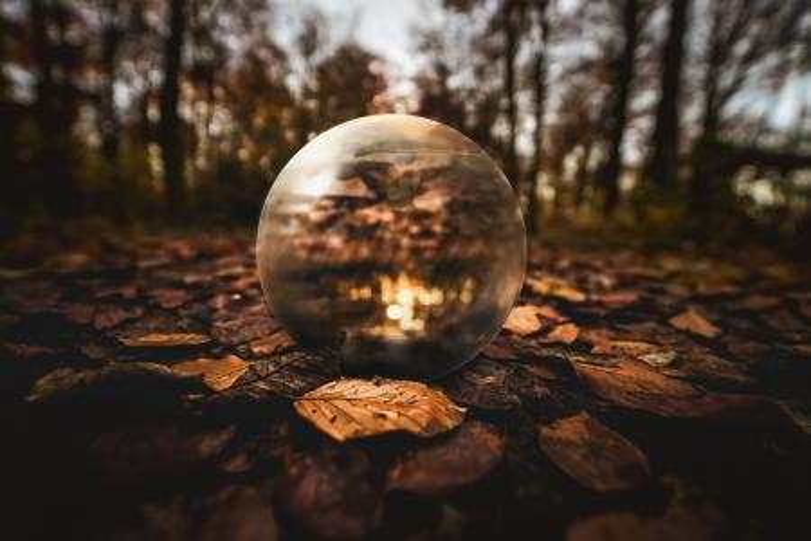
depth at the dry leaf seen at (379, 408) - 144 mm.
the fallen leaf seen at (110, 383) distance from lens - 149 mm.
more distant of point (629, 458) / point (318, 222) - Point (318, 222).
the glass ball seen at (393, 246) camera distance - 154 mm.
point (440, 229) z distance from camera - 155 mm.
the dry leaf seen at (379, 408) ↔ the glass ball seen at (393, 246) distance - 46 mm.
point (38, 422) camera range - 140 mm.
